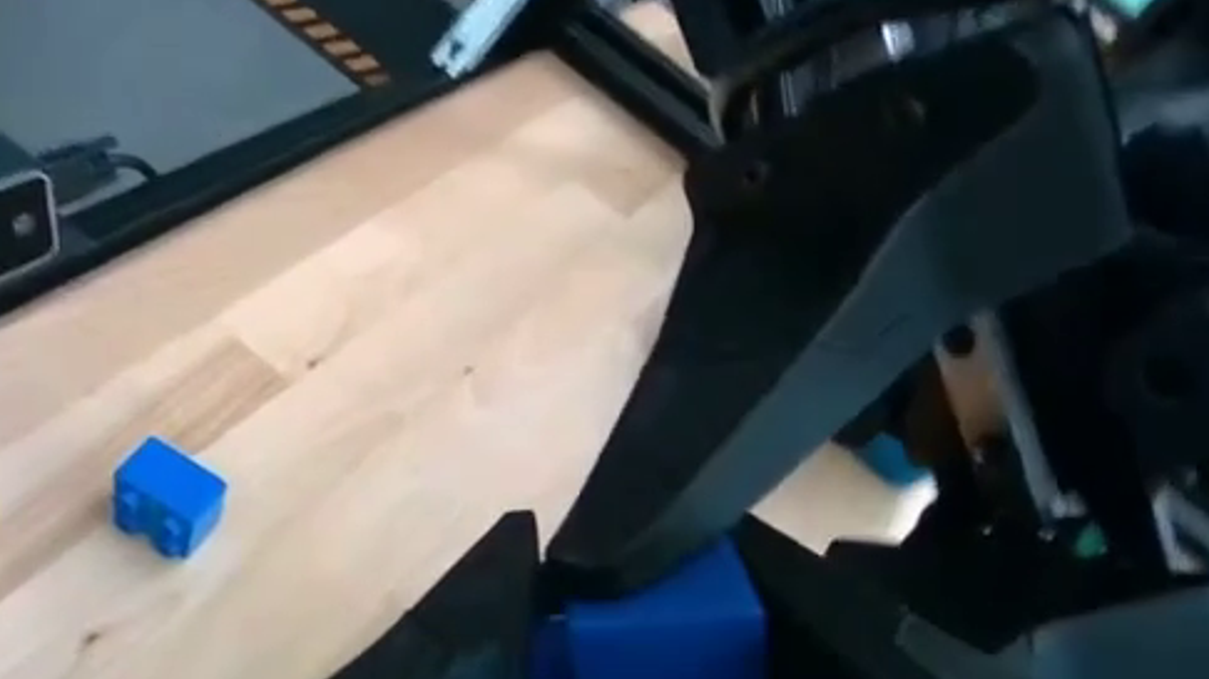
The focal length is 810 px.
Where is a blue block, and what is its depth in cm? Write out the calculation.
Pixel: (167, 488)
Edge pixels: (145, 532), (190, 458)
Apparent size = √((190 - 145)² + (532 - 458)²) = 87 px
Physical size ≈ 3.1 cm
Distance from the camera = focal length × physical size / apparent size = 810 × 3.1 / 87 = 28.9 cm
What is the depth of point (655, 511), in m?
0.087
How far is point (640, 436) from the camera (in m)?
0.099
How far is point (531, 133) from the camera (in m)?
0.551
